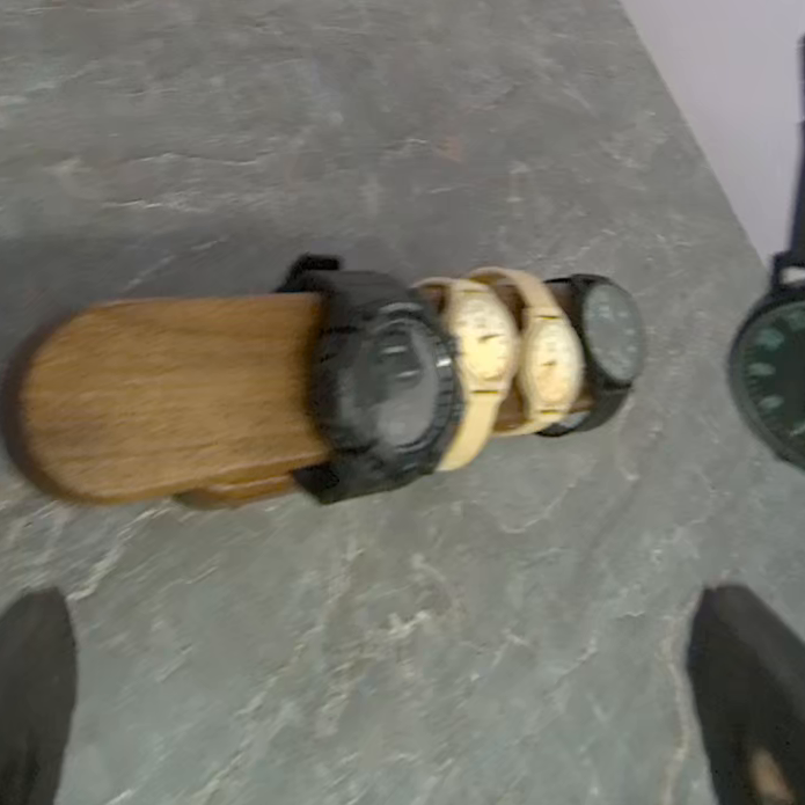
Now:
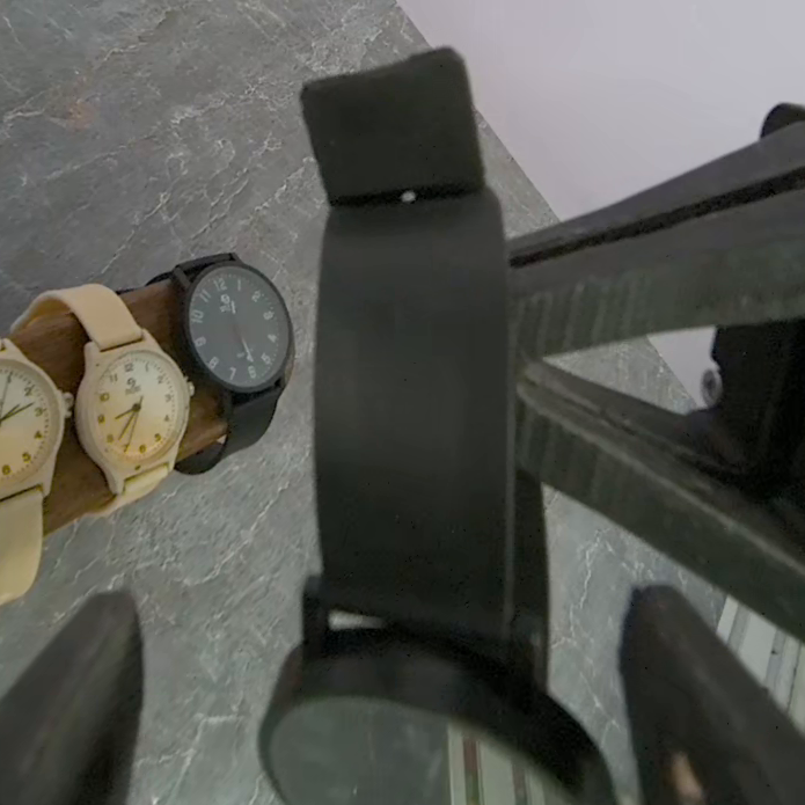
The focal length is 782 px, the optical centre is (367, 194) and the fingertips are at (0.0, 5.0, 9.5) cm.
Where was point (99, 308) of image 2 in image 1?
[531, 287]
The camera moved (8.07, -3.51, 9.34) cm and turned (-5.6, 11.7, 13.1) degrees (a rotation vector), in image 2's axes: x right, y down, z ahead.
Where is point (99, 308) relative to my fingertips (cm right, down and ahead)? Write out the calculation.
Same point in image 1: (531, 287)
Lens distortion: small
Corrected for the turn = (531, 287) rotated by (5.6, -11.7, -13.1) degrees = (377, 189)
Disparity in x = 377 - 99 = 278 px
Pixels from centre = 377 - 367 = 10 px
Depth = (focal length · move right - pixels from centre · move ahead) / disparity = (782 · 8.07 - 10 · 9.34) / 278 = (6310.74 - 93.4) / 278 = 6217.34 / 278 = 22.4 cm
Right of the camera ≈ -7.7 cm
Down from the camera ≈ 3.1 cm
From the fingertips = (right, down, depth) - fingertips = (-7.7, 3.1, 22.4) - (0.0, 5.0, 9.5) = (-7.7, -1.9, 12.9) cm
Would the fingertips close on that exact spot? no
